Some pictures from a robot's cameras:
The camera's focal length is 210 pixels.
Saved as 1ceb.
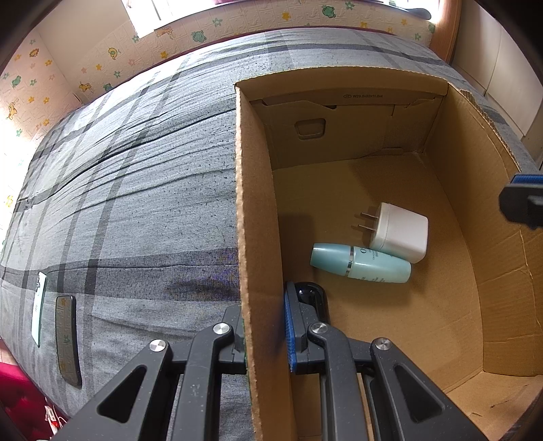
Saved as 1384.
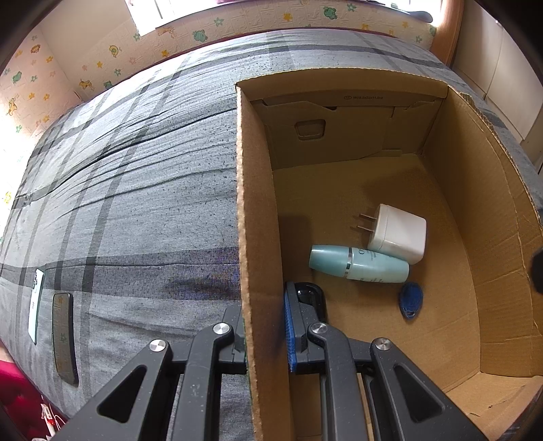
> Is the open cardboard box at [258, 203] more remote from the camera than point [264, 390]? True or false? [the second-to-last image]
true
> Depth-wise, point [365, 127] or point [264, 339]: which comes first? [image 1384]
point [264, 339]
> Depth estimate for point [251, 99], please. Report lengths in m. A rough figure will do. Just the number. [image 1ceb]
0.15
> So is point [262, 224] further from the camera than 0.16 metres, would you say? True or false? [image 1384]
false
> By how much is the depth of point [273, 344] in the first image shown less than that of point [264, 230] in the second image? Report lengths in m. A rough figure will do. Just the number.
0.02
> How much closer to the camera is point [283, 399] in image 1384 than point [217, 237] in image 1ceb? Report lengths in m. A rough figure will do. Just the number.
0.13
